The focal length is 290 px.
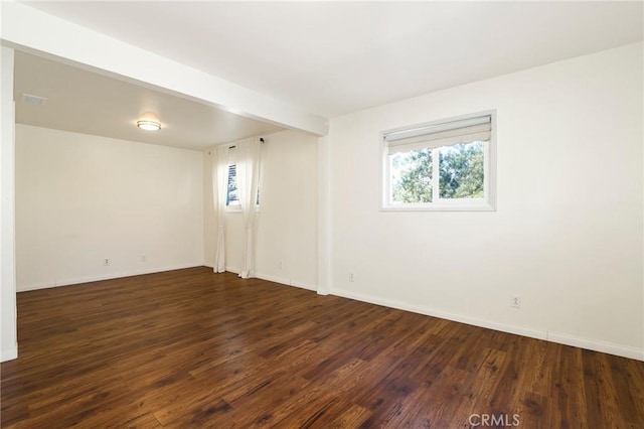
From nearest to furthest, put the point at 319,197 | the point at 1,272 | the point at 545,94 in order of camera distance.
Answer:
the point at 1,272 < the point at 545,94 < the point at 319,197

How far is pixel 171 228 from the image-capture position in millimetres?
6160

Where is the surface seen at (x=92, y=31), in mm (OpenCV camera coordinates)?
(-1703, -1353, 2158)

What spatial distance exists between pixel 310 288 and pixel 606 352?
130 inches

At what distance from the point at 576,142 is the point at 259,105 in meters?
3.09

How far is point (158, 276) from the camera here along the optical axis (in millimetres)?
5516

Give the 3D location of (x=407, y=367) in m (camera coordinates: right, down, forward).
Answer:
(0.65, 1.17, 2.24)

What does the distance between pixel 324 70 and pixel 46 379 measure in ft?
10.8

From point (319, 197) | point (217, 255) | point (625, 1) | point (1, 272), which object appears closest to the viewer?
point (625, 1)

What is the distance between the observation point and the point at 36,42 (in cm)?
194

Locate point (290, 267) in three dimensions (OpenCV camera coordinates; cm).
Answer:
(-53, 88, 486)

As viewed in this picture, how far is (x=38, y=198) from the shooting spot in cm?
465

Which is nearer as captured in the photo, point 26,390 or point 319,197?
point 26,390

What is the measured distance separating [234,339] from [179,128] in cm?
350

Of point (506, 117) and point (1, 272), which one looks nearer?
point (1, 272)

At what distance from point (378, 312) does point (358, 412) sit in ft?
5.88

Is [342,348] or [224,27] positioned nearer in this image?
[224,27]

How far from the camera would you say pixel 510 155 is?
112 inches

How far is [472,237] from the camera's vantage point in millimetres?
3061

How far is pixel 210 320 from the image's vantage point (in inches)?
127

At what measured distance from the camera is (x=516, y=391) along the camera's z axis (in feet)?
6.35

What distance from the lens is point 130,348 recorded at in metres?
2.56

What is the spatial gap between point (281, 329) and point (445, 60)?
2970 mm
